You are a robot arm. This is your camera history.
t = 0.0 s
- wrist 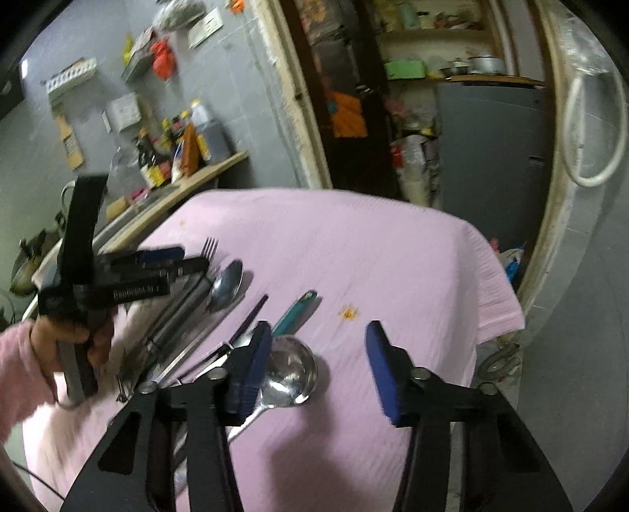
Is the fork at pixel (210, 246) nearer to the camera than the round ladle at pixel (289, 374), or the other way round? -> The round ladle is closer.
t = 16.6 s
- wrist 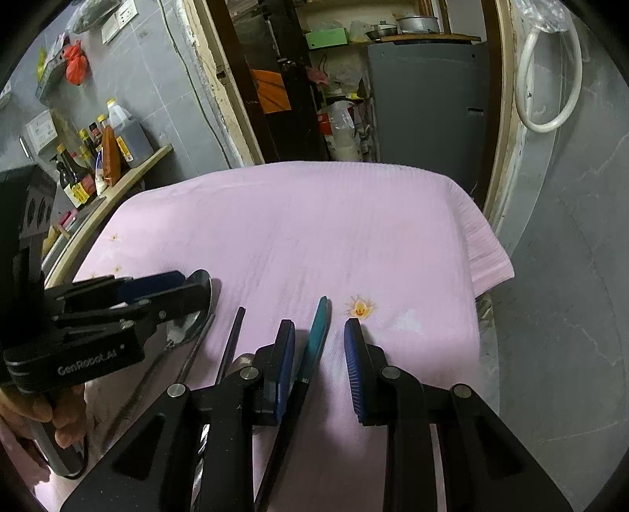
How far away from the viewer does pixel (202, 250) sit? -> About 18.1 cm.
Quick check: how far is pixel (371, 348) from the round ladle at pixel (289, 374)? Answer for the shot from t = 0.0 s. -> Straight line: 4.8 cm.
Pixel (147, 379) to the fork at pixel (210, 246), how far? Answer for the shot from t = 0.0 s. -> The distance is about 16.9 cm.
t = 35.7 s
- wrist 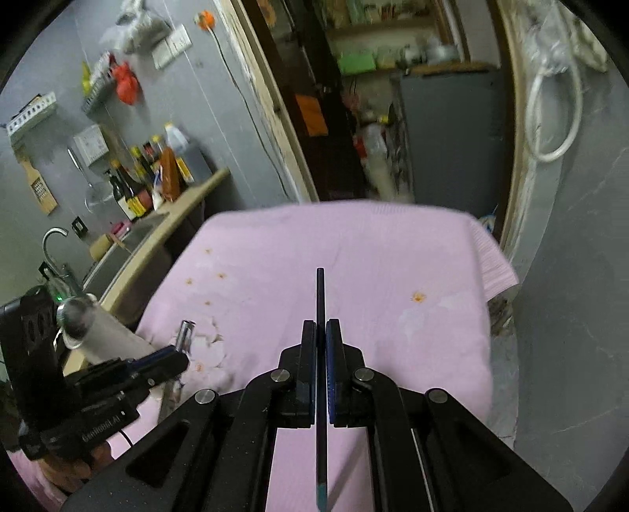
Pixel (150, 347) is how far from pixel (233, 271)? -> ~16.5 cm
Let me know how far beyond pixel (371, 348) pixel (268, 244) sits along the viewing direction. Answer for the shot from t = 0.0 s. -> Pixel (268, 244) is 14.4 cm farther back.
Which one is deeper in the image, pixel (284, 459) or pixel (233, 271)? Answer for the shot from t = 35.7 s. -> Pixel (233, 271) is farther.
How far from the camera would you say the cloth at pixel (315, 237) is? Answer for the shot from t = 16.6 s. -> 16.5 cm, roughly.
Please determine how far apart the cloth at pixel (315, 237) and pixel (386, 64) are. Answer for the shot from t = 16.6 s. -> About 78.0 cm apart.
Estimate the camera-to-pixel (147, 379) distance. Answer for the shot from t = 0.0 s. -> Its depth is about 15.3 cm.
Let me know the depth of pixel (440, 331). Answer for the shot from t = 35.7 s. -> It's roughly 19.0 cm from the lens.
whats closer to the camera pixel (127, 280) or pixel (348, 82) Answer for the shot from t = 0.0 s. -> Pretty sure it's pixel (127, 280).
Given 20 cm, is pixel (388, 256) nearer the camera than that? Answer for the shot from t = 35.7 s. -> No.
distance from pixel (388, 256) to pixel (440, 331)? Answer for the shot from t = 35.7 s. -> roughly 10.6 cm
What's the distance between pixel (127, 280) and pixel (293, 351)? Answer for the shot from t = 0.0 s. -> Close to 12.5 cm.
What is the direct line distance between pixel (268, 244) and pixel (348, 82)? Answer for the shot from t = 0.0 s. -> Around 127.5 cm.
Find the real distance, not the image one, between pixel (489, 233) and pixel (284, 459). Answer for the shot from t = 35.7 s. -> It comes to 103.3 cm.
